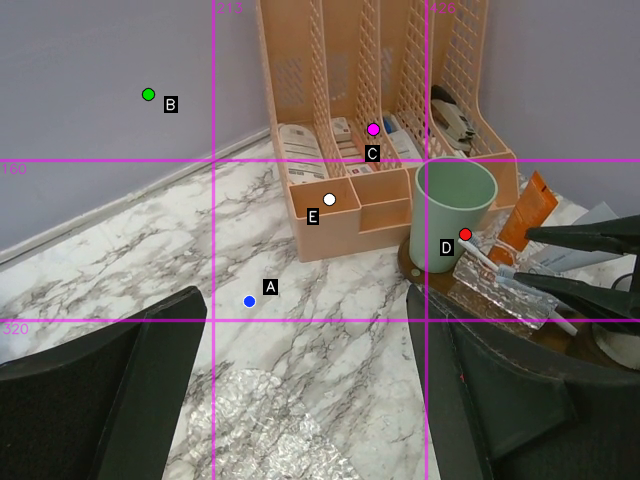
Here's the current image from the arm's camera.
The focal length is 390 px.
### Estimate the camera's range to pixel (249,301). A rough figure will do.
About 50 cm.

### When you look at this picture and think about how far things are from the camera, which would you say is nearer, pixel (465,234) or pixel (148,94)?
Pixel (465,234).

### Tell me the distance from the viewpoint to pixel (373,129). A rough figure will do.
About 64 cm.

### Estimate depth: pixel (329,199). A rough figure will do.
About 54 cm.

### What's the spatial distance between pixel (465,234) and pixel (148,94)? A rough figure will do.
About 49 cm.

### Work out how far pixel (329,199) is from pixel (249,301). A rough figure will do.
About 17 cm.

